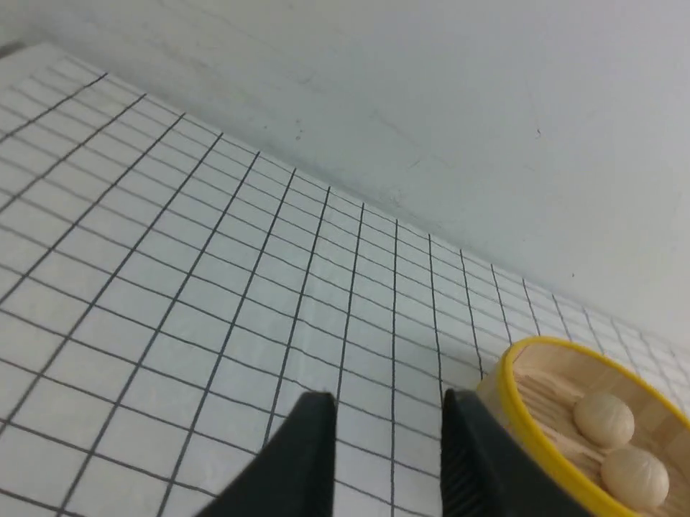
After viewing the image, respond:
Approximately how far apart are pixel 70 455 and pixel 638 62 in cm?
67.8

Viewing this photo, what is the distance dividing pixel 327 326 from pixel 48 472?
0.873 feet

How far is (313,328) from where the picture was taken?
55.0 cm

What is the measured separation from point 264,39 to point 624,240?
515 millimetres

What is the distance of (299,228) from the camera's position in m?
0.680

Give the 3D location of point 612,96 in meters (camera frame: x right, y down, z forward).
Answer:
(0.307, -0.186, 0.739)

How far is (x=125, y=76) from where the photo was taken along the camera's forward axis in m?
0.778

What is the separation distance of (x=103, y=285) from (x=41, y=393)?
0.110 metres

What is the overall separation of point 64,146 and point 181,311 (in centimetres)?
21.1

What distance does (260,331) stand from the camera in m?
0.512

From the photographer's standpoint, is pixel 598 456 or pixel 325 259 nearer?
pixel 598 456

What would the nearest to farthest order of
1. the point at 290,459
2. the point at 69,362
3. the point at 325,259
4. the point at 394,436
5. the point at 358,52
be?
the point at 290,459 < the point at 69,362 < the point at 394,436 < the point at 325,259 < the point at 358,52

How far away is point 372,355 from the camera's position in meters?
0.560

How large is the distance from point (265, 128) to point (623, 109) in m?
0.425

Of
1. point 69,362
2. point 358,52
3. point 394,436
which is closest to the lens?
point 69,362

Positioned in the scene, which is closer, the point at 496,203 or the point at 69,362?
the point at 69,362

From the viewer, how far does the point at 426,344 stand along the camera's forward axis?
0.618 metres

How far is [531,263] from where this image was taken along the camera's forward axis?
864 mm

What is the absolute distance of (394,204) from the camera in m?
0.838

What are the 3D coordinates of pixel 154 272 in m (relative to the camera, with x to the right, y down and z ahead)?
(-0.146, 0.011, 0.507)

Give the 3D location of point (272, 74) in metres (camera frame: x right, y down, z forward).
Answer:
(-0.085, -0.217, 0.772)

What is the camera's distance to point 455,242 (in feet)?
2.808

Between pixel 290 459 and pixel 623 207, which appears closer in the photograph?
pixel 290 459
